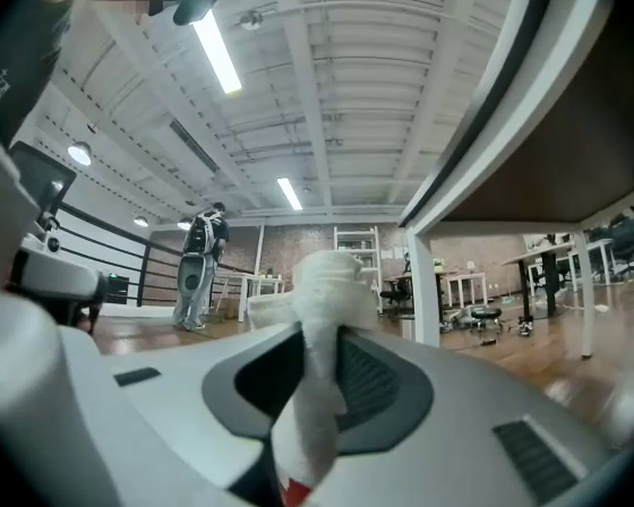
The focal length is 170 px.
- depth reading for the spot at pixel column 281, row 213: 15.0 feet.
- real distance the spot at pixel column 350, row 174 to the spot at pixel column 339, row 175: 0.8 feet.
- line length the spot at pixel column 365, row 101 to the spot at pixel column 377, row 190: 7.9 feet.
